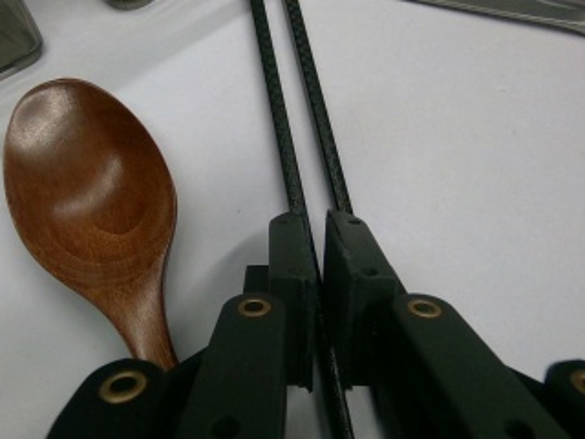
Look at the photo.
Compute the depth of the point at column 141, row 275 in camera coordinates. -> 10 cm.
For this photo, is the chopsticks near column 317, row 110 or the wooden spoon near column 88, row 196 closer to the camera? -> The wooden spoon.
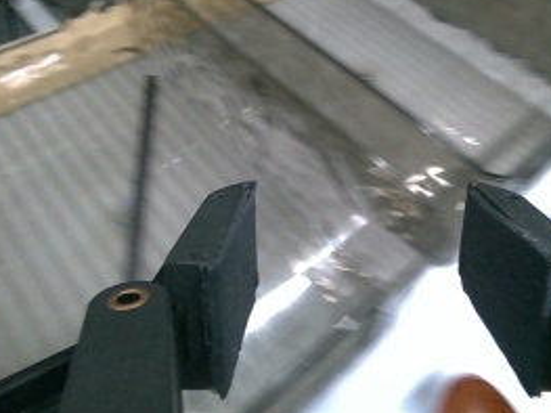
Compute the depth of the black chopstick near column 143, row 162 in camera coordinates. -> 27 cm.
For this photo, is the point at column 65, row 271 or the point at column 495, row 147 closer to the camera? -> The point at column 65, row 271.
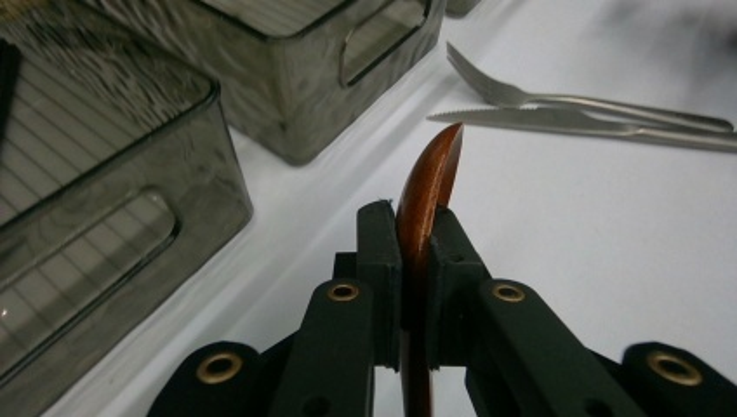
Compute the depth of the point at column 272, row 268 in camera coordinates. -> 18 cm.
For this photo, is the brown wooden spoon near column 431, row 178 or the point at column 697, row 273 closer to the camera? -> The brown wooden spoon near column 431, row 178.
